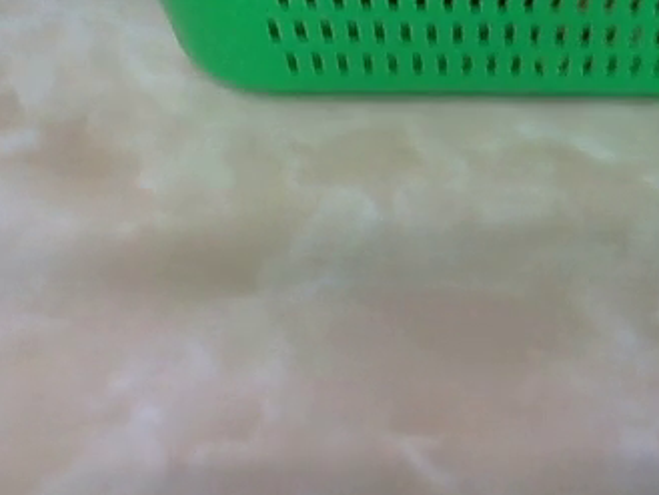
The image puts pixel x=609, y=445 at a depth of 6.7 in.
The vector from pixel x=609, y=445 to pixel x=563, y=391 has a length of 0.7 in.
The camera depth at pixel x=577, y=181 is 9.1 in.
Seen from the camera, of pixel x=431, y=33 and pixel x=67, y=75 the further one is pixel x=67, y=75.
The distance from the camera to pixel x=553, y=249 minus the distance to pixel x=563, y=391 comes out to 1.2 in.
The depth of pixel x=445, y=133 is 9.7 in.
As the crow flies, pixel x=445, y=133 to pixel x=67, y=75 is 4.9 in.
